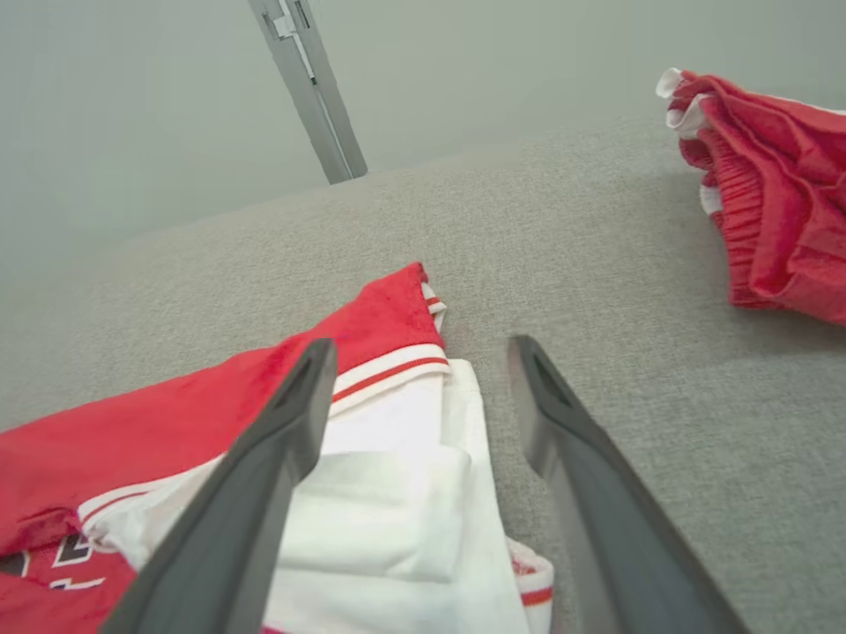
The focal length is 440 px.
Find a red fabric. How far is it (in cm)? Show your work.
Location: (842, 221)
Opposite edges: (803, 312), (844, 115)
Apparent span = sqrt((844 - 803)**2 + (312 - 115)**2) = 201 px
Actual span ~ 6.8 cm
Distance = focal length * actual span / apparent span = 440 * 6.8 / 201 = 14.9 cm
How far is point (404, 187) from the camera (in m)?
0.370
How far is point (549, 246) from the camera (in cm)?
25.2
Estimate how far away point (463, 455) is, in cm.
15.6
